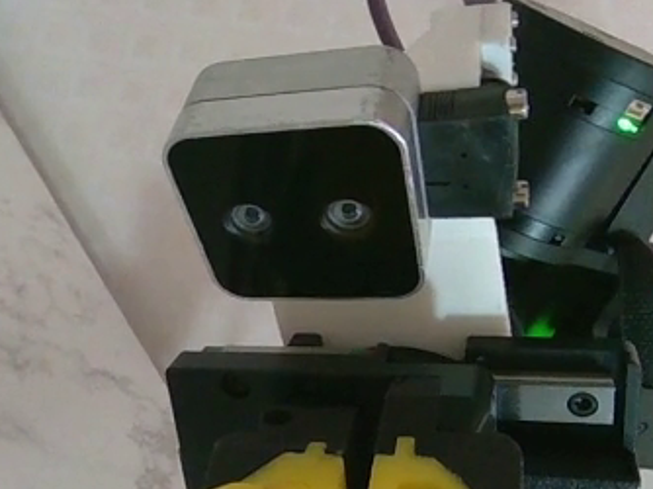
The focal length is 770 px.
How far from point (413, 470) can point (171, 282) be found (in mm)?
665

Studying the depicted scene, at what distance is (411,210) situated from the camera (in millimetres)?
130

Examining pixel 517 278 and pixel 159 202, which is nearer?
pixel 517 278

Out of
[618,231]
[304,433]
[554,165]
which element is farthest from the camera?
[618,231]

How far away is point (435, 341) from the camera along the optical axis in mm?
175

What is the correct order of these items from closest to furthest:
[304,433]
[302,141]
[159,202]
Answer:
[302,141] → [304,433] → [159,202]

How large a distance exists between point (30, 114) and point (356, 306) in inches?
28.29

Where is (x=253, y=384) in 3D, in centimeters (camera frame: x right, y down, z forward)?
(-1.6, 3.0, 16.4)

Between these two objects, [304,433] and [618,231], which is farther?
[618,231]

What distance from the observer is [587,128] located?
0.203 metres

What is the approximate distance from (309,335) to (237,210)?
2.07 inches

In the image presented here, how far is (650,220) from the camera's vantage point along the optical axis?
240 millimetres

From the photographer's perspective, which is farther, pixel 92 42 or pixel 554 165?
pixel 92 42

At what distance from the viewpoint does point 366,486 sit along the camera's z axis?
0.466ft

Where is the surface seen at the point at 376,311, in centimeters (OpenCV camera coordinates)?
(1.1, 1.5, 17.3)

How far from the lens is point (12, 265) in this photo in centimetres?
55.7

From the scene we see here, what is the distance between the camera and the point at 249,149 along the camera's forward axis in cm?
12.6

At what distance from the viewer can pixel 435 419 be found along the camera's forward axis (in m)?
0.142

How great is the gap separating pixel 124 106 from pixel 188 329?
0.242 m

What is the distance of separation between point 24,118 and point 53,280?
0.857ft

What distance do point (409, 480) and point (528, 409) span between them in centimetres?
4.4

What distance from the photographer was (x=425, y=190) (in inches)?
5.46

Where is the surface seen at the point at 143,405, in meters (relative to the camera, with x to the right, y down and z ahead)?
(-0.155, 0.136, 0.631)
